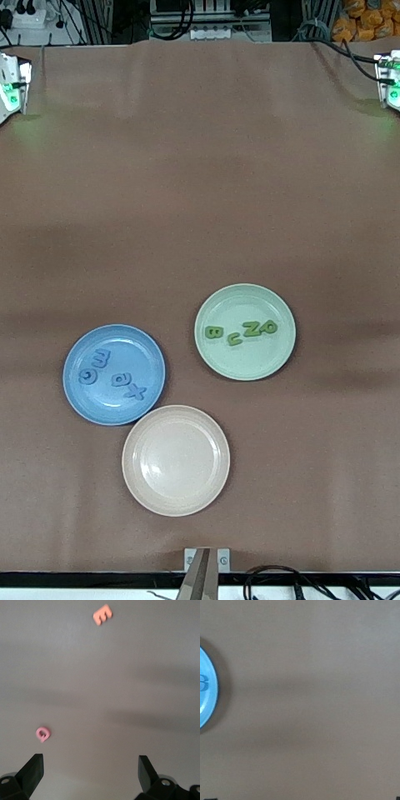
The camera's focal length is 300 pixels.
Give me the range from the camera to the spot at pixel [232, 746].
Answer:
58.7 cm
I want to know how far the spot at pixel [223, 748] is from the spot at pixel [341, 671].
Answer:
26.8 cm
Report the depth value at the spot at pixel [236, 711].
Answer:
57.6 cm
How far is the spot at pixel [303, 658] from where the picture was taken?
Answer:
54.5 cm
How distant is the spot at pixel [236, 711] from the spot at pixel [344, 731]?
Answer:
20.5 cm
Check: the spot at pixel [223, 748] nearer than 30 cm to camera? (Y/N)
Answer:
N
